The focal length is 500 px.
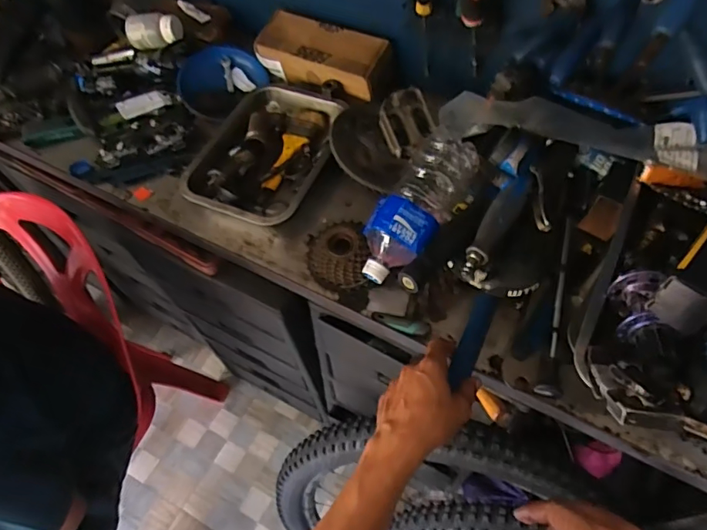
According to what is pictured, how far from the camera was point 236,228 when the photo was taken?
0.738 meters

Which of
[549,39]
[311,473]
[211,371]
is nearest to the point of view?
[549,39]

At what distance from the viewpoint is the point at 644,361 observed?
1.565 feet

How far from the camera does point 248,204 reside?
29.31 inches

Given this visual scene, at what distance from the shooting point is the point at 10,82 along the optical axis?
896 mm

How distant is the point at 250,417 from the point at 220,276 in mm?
751

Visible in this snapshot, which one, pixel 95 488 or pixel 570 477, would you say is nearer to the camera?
pixel 570 477

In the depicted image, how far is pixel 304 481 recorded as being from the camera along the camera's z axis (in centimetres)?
89.1

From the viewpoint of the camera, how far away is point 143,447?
4.525 ft

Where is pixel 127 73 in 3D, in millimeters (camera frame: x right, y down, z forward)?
(-379, -323, 864)

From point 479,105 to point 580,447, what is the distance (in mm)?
915

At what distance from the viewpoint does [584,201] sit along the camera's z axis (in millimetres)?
673

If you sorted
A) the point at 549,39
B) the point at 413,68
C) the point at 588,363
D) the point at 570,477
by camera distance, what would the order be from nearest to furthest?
the point at 588,363
the point at 549,39
the point at 570,477
the point at 413,68

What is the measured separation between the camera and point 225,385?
1.549m

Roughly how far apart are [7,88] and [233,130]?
0.421 meters

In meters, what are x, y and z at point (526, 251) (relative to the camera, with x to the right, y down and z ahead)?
(0.215, -0.017, 0.610)

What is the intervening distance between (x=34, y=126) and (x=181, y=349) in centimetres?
86.6

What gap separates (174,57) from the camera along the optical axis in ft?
2.788

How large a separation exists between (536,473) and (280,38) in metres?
0.773

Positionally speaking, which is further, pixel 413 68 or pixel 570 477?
pixel 413 68

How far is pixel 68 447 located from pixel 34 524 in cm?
10.4

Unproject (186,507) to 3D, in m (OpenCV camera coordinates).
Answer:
(-0.432, 0.631, 1.328)

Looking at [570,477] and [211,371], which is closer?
[570,477]
